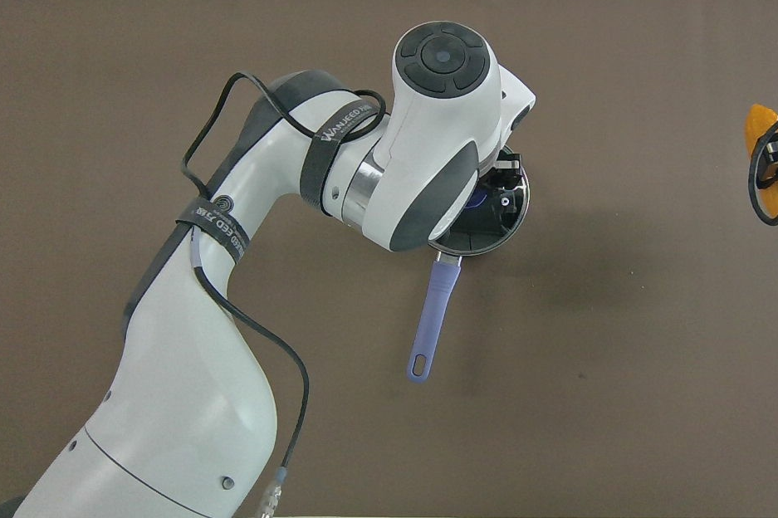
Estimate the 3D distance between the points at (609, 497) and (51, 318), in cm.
86.0
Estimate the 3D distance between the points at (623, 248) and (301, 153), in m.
0.555
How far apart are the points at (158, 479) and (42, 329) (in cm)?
68.9
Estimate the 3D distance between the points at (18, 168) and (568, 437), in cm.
92.7
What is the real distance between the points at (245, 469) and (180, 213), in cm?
60.0
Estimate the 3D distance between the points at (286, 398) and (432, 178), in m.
0.549
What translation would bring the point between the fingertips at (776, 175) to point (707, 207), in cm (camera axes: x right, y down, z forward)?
3.2, 2.3, 25.5
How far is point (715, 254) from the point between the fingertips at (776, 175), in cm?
26.7
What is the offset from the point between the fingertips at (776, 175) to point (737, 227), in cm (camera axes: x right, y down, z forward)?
7.6, 5.2, 25.3
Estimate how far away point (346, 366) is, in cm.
83.9
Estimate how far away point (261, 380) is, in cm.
38.7
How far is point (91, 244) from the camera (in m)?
0.852
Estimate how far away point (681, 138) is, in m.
0.875
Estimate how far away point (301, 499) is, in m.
0.816
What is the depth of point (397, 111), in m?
0.415
